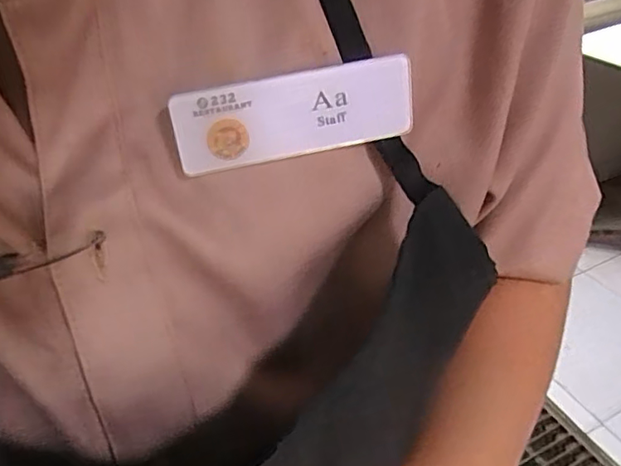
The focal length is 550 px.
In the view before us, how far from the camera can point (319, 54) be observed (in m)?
0.171

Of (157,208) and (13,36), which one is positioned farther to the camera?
(157,208)

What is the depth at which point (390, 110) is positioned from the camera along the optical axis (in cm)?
17.8

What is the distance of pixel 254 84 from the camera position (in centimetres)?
16.5

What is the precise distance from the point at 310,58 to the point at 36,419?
0.148 metres

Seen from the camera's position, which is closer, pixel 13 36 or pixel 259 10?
pixel 13 36

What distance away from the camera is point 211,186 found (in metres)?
0.176

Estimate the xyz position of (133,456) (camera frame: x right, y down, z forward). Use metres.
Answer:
(-0.059, 0.074, 0.179)

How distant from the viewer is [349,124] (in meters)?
0.177

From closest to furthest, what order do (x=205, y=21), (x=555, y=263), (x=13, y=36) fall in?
1. (x=13, y=36)
2. (x=205, y=21)
3. (x=555, y=263)

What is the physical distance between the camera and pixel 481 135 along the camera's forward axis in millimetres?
211

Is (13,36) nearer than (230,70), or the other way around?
(13,36)

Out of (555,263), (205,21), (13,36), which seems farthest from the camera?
(555,263)

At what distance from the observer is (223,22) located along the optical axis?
167mm

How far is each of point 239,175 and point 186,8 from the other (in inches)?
2.08

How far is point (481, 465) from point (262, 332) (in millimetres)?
131

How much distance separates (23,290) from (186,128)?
2.82 inches

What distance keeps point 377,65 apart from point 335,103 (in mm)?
17

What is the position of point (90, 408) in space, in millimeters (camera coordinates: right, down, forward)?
(-71, 57, 175)

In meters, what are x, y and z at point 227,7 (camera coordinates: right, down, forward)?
(-0.025, -0.069, 0.166)

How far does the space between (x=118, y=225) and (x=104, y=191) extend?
0.011m

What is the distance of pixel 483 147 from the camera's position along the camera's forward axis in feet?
0.698

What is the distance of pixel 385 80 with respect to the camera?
0.569ft
